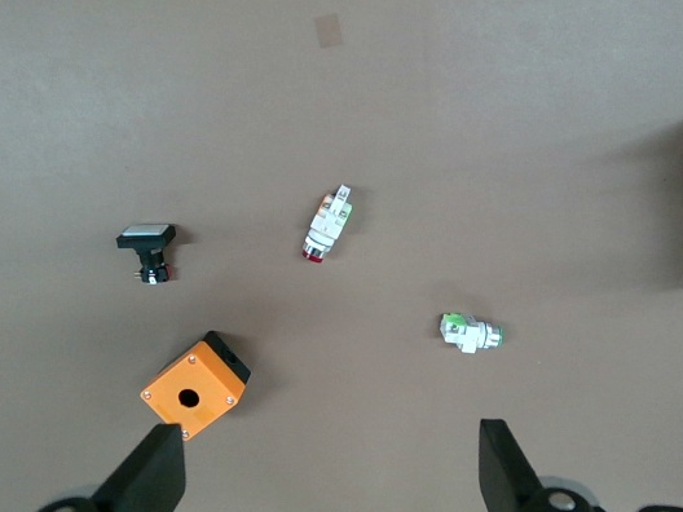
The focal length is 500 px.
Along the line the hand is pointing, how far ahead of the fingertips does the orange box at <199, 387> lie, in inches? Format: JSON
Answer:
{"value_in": 13.2}
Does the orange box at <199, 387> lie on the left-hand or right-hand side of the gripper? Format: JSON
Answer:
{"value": "left"}
